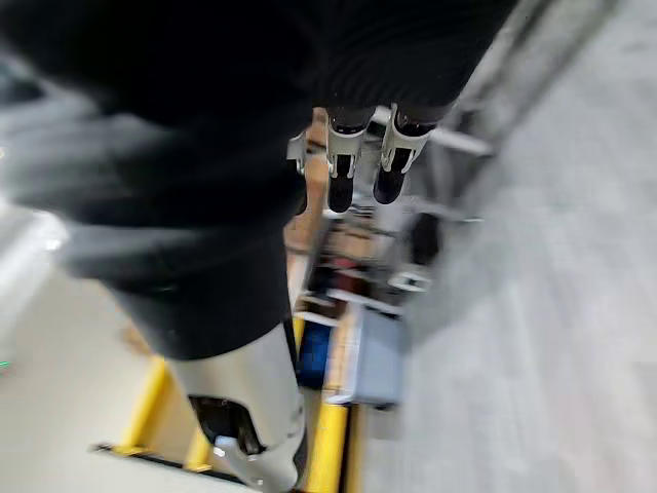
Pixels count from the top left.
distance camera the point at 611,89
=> I'd say 810mm.
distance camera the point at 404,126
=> I'd say 122mm.
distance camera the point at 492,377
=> I'd say 1001mm.
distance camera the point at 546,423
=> I'd say 792mm.
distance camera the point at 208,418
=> I'd say 81mm.
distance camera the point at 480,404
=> I'd say 1022mm.
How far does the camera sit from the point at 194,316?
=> That's 62mm.
